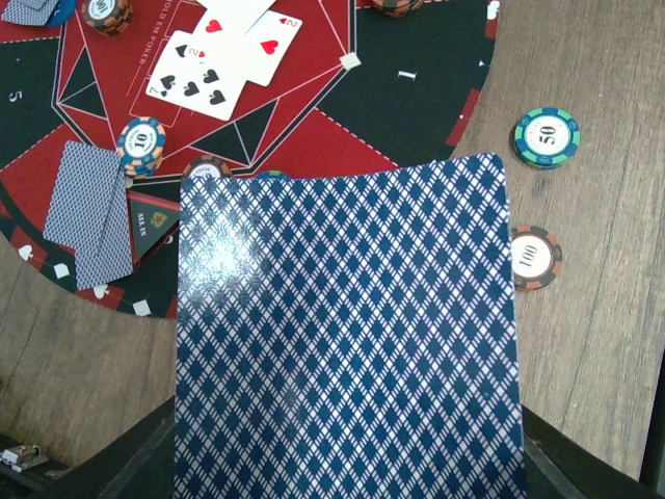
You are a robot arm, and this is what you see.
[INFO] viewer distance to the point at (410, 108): 29.2 cm
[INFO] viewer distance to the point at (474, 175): 6.9 cm
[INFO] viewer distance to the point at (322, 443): 6.7 cm
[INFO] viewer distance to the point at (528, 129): 26.9 cm
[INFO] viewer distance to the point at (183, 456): 6.8 cm
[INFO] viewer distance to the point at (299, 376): 6.9 cm
